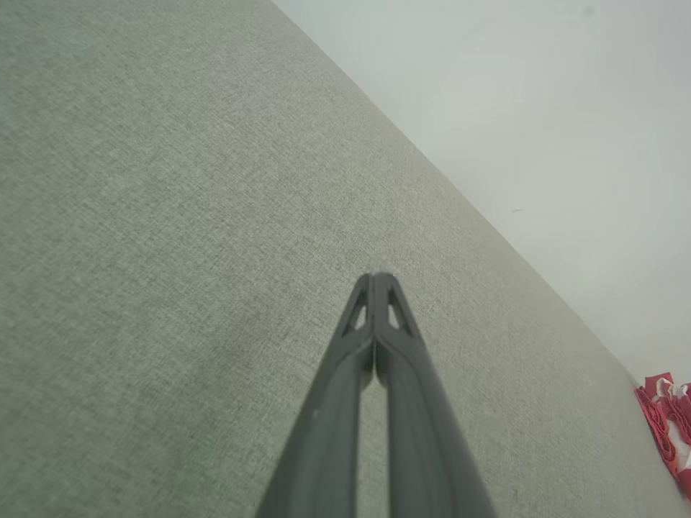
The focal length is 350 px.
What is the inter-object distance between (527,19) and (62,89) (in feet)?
1.838

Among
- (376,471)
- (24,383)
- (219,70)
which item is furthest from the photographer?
(219,70)

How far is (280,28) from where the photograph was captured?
36.1cm

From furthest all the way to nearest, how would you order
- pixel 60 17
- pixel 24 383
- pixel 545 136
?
pixel 545 136 → pixel 60 17 → pixel 24 383

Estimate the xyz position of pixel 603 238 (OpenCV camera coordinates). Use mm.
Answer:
(487, -40, 613)

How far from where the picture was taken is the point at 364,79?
1.870ft

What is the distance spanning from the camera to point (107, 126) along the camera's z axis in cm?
17.1

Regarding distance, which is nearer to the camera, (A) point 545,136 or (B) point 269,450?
(B) point 269,450

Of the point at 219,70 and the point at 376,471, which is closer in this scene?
the point at 376,471

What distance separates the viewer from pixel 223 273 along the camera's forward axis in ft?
0.547

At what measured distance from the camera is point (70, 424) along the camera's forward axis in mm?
112

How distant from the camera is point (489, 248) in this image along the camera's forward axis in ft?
1.244

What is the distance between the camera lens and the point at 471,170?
23.95 inches

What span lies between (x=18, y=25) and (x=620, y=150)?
27.92 inches

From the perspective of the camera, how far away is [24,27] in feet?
0.561

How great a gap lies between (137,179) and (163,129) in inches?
1.51

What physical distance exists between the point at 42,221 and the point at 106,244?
0.022m

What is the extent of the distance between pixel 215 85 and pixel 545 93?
0.505m

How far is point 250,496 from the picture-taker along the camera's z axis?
129 millimetres

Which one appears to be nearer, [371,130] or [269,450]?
[269,450]

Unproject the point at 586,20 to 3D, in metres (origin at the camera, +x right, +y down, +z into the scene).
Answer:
(0.336, -0.335, 0.455)

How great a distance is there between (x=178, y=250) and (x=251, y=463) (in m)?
0.096

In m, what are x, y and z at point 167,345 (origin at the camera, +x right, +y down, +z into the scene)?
(-0.070, 0.034, 0.139)
